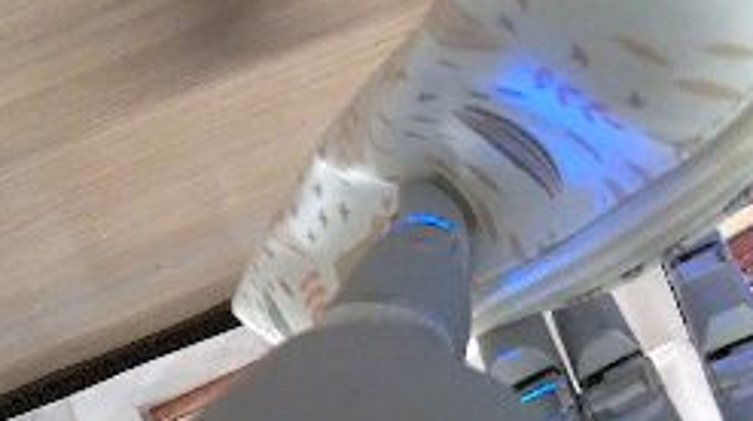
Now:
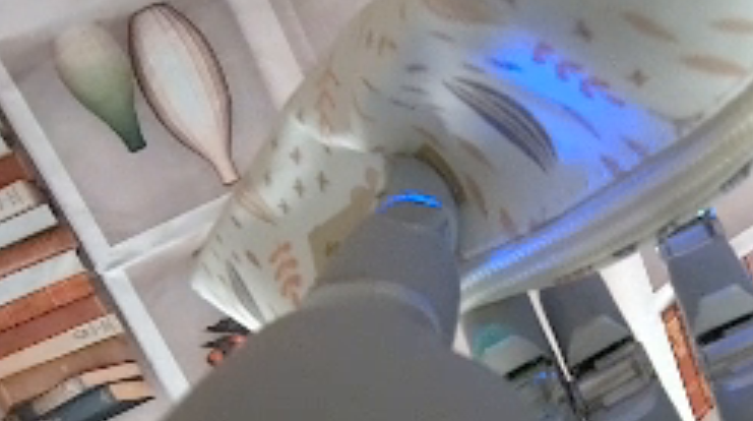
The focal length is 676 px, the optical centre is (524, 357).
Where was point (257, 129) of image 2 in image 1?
hidden
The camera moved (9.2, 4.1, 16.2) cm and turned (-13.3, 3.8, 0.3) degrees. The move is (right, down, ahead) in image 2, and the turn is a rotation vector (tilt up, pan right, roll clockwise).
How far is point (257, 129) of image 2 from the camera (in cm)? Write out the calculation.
In image 1: hidden, so can't triangulate
Estimated depth ≈ 53.6 cm
